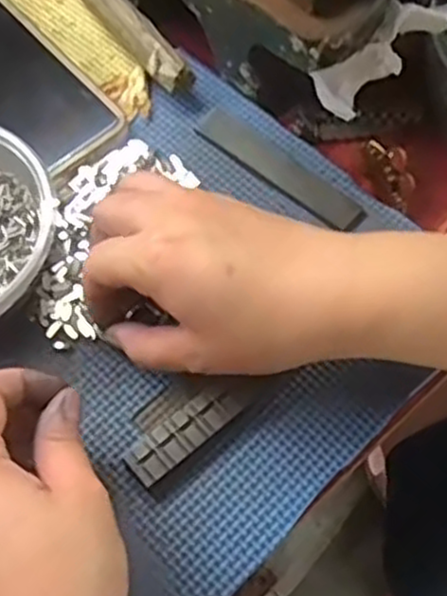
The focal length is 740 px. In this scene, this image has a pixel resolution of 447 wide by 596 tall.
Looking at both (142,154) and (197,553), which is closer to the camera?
(197,553)

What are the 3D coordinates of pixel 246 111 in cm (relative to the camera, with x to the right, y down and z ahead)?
(1.2, -10.2, 42.3)

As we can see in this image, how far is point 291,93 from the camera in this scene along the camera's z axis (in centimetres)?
43.1

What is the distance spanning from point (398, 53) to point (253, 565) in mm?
273

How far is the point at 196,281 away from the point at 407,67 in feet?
0.655

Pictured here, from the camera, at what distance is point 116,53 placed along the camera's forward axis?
1.462ft

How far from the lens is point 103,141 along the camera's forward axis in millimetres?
405

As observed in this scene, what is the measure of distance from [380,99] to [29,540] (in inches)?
12.06

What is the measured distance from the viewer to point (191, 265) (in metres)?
0.290

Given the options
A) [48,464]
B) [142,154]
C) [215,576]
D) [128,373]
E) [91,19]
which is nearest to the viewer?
[48,464]

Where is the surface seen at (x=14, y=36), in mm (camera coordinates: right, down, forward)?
(-119, -147, 434)

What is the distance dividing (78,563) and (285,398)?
0.447ft

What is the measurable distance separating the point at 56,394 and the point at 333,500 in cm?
84.2

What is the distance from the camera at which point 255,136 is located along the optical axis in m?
0.412

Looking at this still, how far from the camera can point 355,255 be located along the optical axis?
0.296 meters

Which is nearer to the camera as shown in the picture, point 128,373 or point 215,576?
point 215,576

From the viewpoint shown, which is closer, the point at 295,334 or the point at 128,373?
the point at 295,334

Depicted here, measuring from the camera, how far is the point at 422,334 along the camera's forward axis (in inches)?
11.56

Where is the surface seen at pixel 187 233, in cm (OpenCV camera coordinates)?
(-1.4, -2.5, 29.7)

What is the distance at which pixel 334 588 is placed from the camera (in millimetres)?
1010

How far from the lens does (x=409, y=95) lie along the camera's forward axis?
421mm

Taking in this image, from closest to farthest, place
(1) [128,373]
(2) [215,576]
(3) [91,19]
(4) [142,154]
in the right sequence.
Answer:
(2) [215,576] → (1) [128,373] → (4) [142,154] → (3) [91,19]

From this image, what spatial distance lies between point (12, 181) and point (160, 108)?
98 mm
